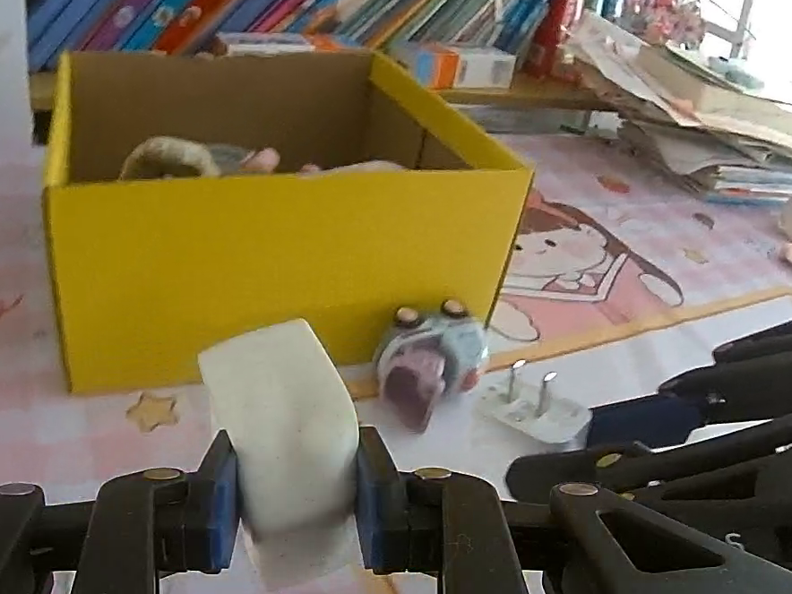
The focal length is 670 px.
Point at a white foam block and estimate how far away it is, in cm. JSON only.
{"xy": [284, 426], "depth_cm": 13.7}
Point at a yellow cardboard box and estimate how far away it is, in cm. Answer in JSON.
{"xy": [275, 256], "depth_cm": 31.1}
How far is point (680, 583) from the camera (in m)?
0.063
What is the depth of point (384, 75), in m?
0.477
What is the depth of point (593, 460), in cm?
18.2
